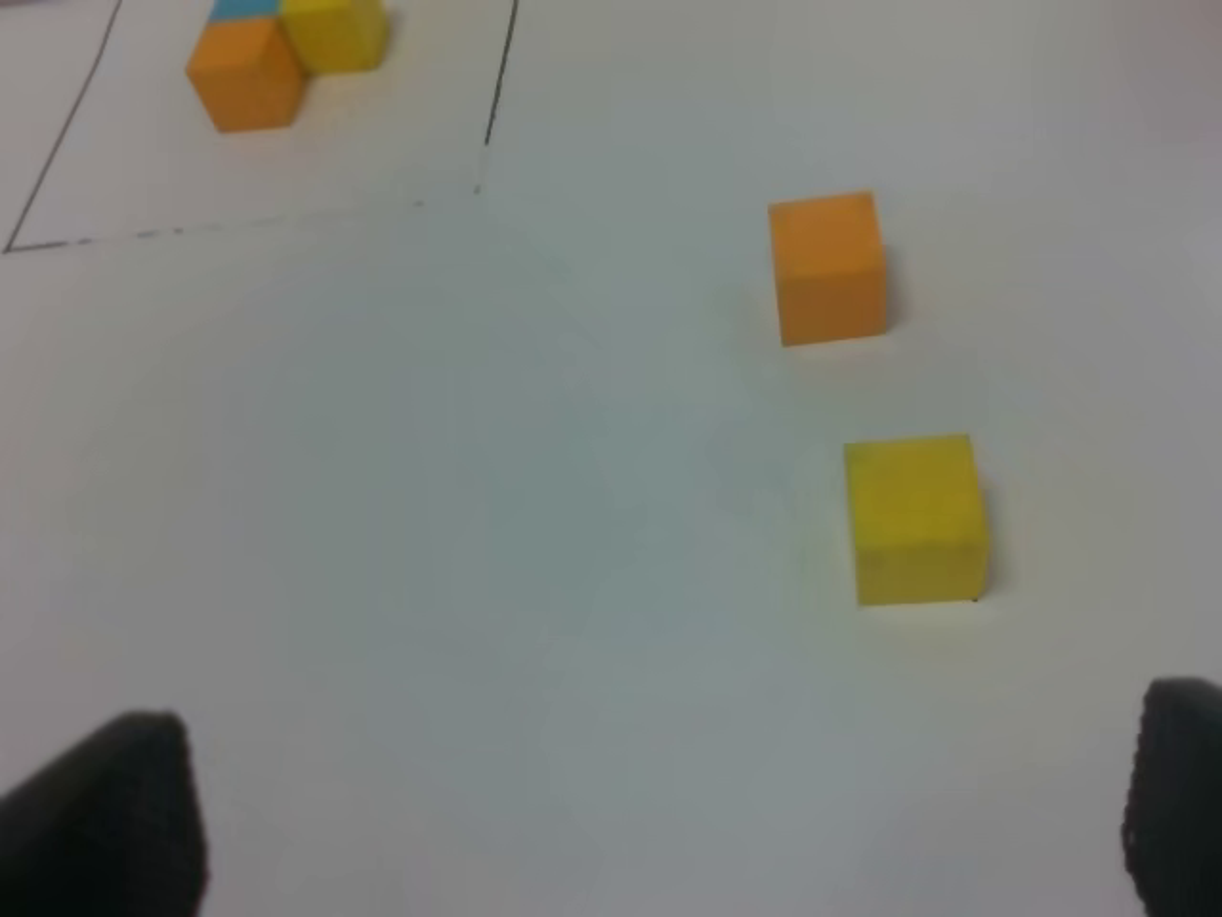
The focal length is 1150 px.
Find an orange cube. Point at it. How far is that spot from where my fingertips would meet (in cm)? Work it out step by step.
Where the fingertips would meet: at (651, 761), depth ≈ 12.0 cm
Orange cube: at (829, 266), depth ≈ 43.0 cm
Forward = object depth - fingertip depth = 43.0 - 12.0 = 31.0 cm
Right of the fingertips ≈ 7.9 cm
Down from the fingertips ≈ -10.5 cm
Total distance = sqrt(forward^2 + right^2 + down^2) = sqrt(31.0^2 + 7.9^2 + (-10.5)^2) = 33.7 cm
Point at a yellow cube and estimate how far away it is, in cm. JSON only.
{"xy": [919, 518], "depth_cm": 36.0}
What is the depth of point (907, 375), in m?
0.440
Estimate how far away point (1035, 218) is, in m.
0.475
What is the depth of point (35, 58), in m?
0.711
